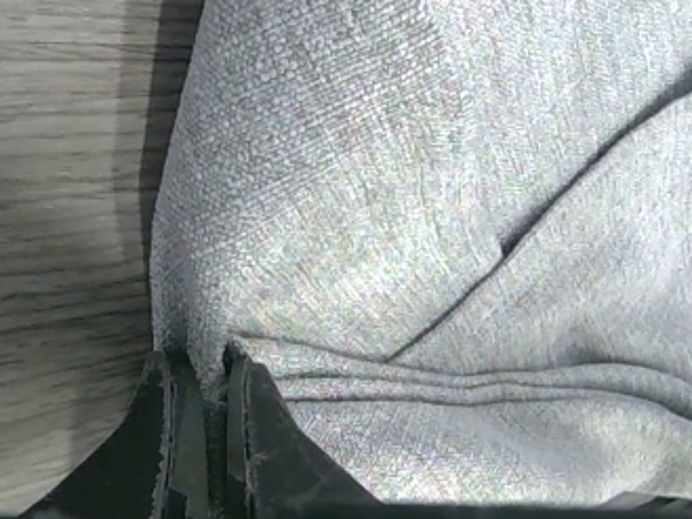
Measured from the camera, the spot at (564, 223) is 215 millimetres away.
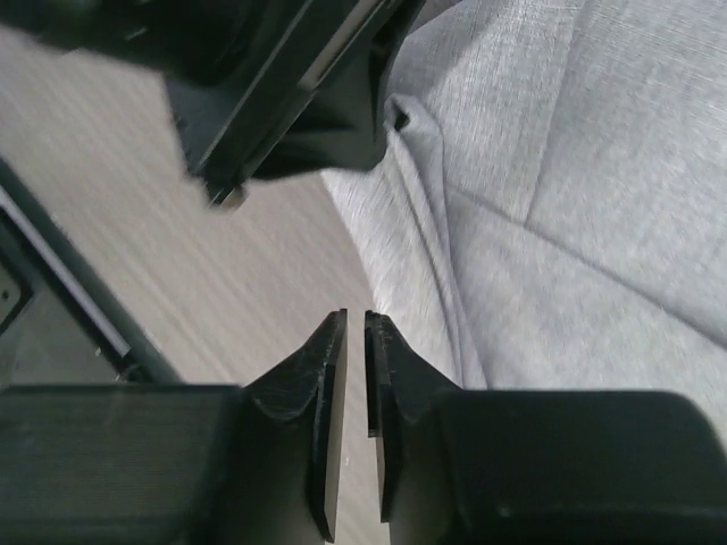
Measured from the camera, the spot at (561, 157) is 199 millimetres away.
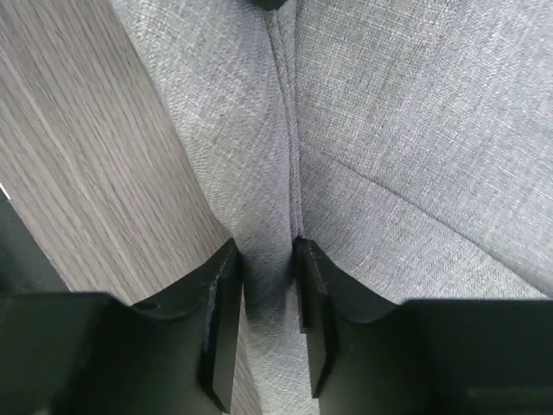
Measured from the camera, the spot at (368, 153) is 145 millimetres away.
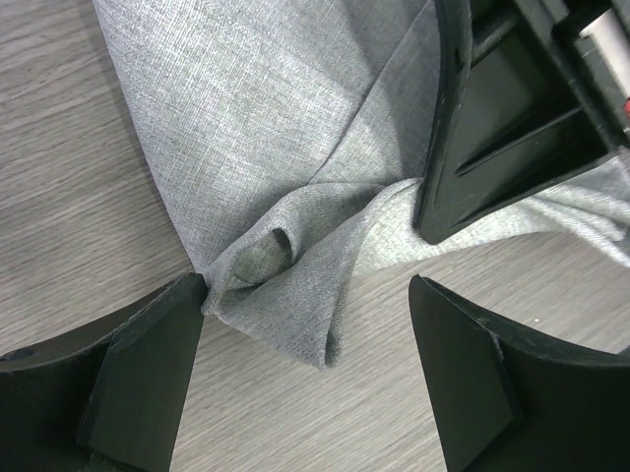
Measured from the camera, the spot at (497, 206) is 168 millimetres away.
